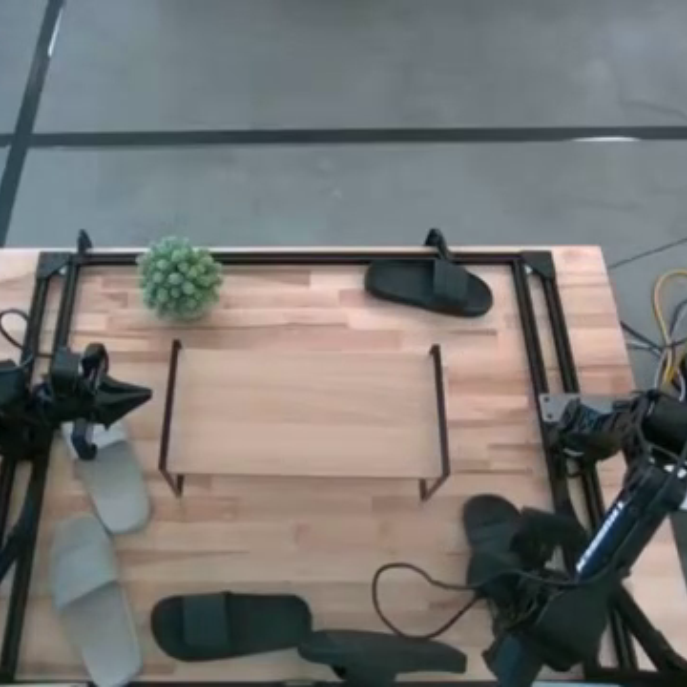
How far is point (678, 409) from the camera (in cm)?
65.1
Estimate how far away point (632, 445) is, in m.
0.647
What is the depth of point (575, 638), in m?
0.635
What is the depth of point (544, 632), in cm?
64.3
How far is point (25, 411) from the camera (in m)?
0.848
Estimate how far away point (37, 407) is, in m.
0.848
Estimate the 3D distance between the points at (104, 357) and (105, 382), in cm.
8.1
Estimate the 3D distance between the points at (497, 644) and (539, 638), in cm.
10.0
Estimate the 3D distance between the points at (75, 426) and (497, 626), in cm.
62.7
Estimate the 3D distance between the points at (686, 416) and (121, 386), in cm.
70.3
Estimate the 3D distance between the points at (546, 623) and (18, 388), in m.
0.687
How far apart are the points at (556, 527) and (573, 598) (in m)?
0.185
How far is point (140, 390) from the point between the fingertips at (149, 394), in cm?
1.5
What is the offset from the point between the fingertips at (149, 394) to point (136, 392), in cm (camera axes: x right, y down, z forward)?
-1.9, -0.3, -0.3
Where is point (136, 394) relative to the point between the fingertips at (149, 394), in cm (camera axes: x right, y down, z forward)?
-1.7, -0.1, -1.0
